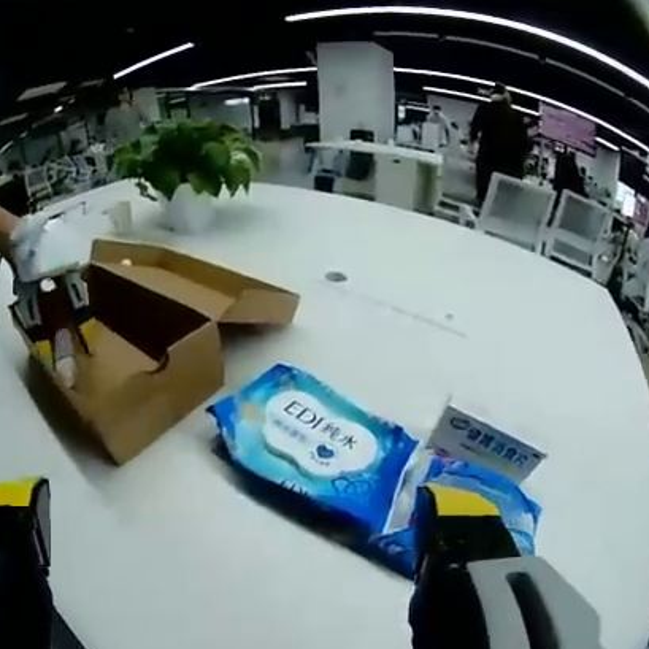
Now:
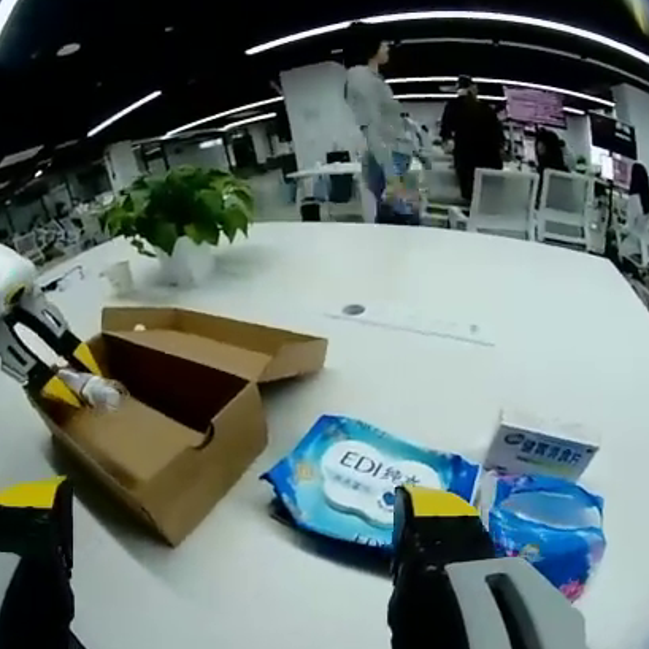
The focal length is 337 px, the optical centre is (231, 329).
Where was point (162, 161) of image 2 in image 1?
[185, 111]
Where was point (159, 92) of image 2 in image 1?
[191, 44]
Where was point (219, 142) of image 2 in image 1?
[246, 101]
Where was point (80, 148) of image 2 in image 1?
[103, 89]
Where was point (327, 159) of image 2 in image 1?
[350, 135]
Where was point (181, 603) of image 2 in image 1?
[114, 519]
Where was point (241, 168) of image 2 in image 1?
[263, 131]
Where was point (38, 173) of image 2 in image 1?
[58, 109]
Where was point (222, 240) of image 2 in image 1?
[224, 193]
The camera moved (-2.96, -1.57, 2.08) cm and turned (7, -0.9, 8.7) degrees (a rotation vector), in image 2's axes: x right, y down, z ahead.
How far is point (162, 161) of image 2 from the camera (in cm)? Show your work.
Match in image 1: (185, 111)
Lens distortion: too large to triangulate
Depth ≈ 555.0 cm
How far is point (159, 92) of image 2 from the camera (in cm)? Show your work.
Match in image 1: (191, 44)
Lens distortion: too large to triangulate
Depth ≈ 433.7 cm
